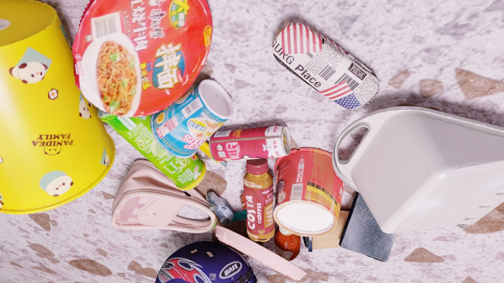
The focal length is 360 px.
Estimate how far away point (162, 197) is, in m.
0.774
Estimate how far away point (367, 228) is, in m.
0.669
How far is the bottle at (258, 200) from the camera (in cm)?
70.1
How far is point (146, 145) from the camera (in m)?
0.605
